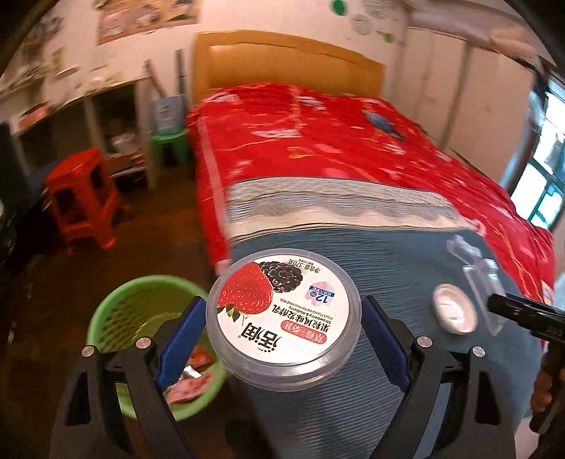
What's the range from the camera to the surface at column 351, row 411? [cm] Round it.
roughly 16 cm

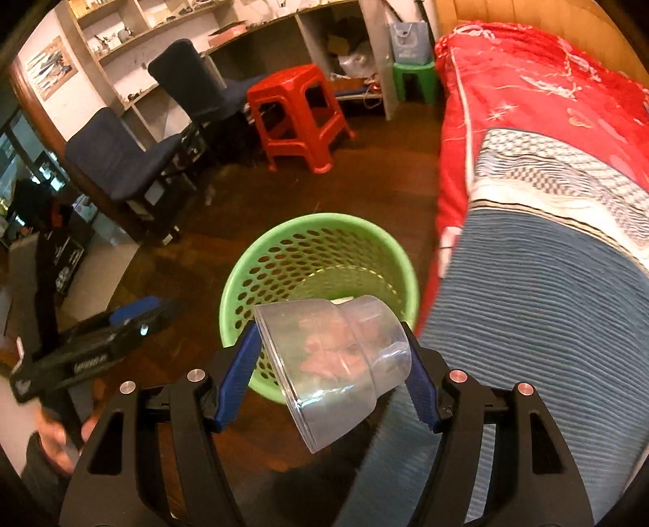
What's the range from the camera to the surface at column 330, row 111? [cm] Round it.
roughly 109 cm

